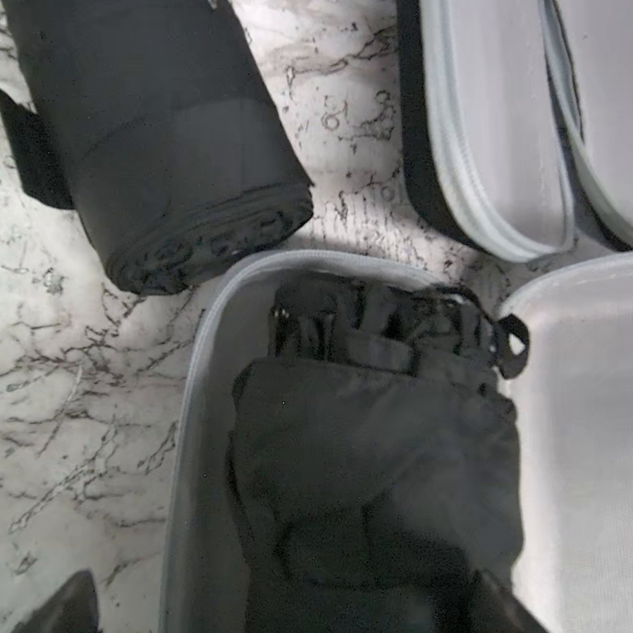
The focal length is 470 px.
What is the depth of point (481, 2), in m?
0.166
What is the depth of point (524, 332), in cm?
12.9
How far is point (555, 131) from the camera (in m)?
0.173
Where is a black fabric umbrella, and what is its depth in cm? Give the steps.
Pixel: (150, 144)
Edges: (4, 125), (239, 22)
Size in pixels = √((239 - 4)² + (125 - 22)²) = 257 px
Physical size ≈ 6.9 cm
Depth = focal length × physical size / size in pixels = 470 × 6.9 / 257 = 12.6 cm
